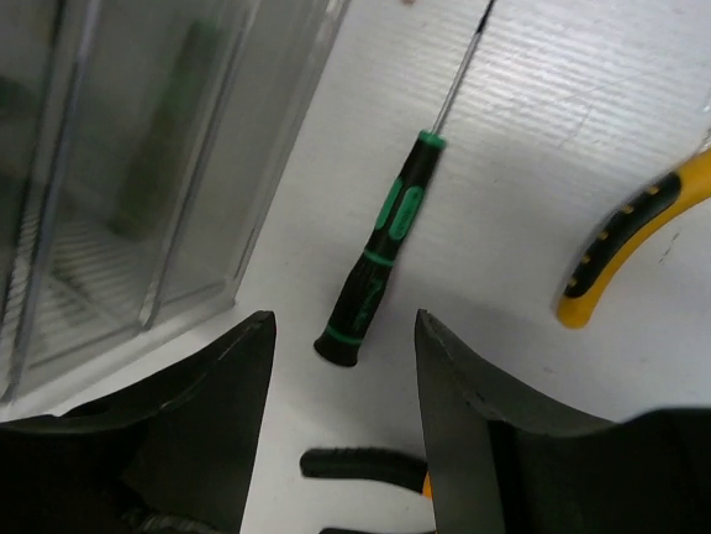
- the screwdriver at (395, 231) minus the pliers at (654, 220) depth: 3 cm
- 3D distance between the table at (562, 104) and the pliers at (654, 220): 5 cm
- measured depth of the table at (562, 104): 16 cm
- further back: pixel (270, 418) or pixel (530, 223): pixel (270, 418)
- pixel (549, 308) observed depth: 18 cm
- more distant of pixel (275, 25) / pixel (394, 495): pixel (394, 495)
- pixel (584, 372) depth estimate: 18 cm
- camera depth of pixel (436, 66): 17 cm
